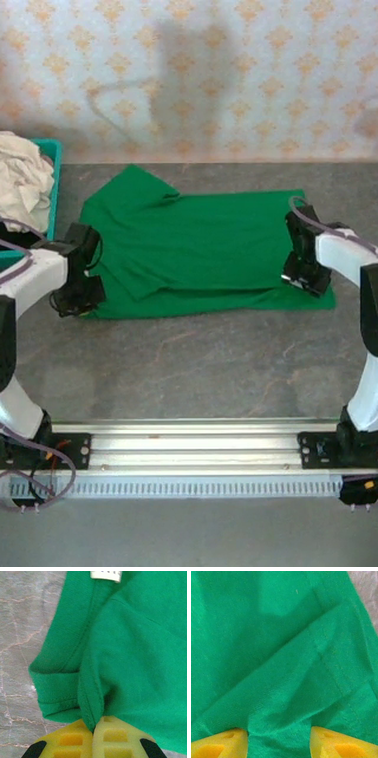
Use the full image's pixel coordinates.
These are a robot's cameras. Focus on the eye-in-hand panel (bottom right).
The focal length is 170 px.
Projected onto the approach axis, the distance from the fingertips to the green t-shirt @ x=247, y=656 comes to 0.6 inches.
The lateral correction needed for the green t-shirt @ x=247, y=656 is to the left.
